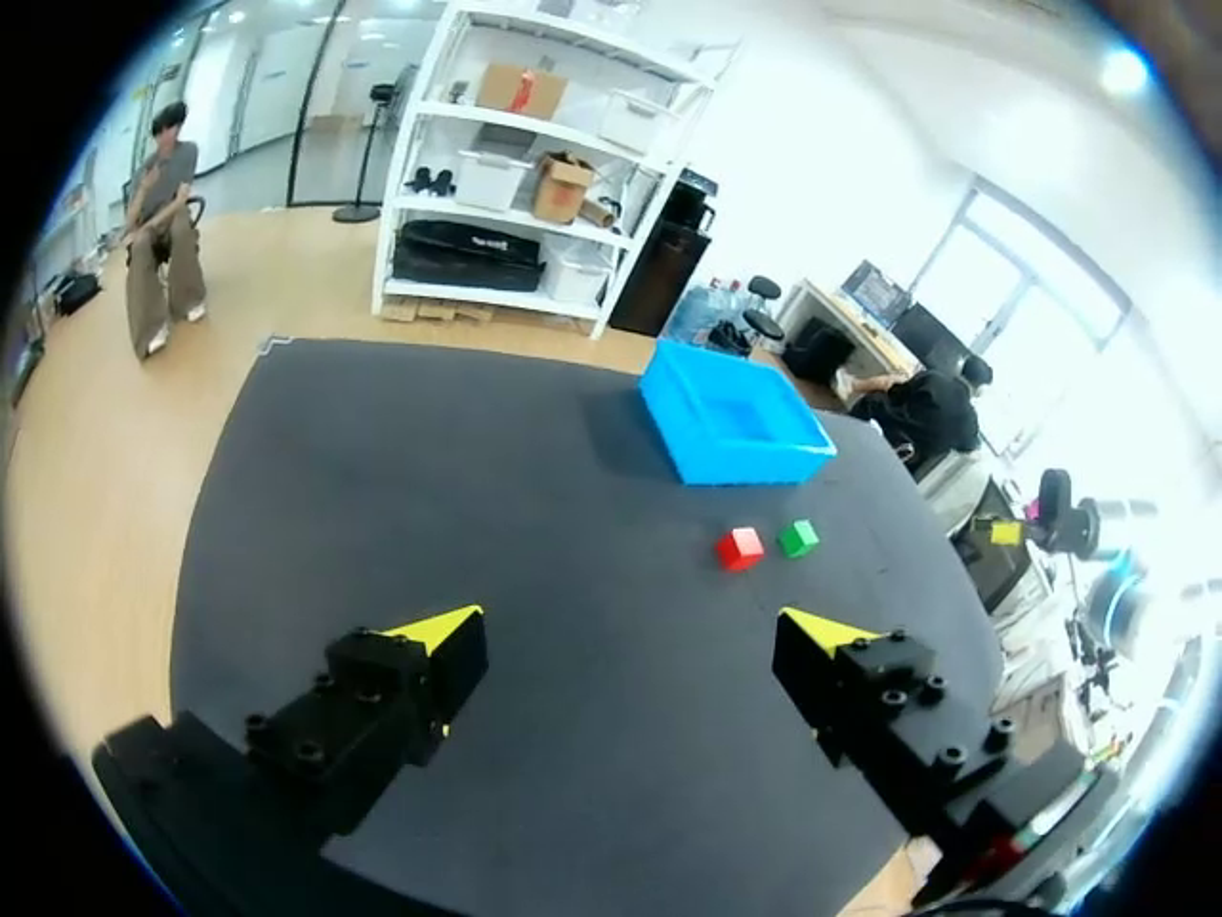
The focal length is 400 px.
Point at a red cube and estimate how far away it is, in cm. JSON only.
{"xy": [739, 549], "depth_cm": 35.4}
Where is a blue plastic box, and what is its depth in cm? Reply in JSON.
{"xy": [732, 419], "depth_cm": 54.4}
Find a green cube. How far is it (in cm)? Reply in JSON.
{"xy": [799, 539], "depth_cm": 40.6}
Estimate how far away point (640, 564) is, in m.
0.33
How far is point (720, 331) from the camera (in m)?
2.13
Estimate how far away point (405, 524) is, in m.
0.26
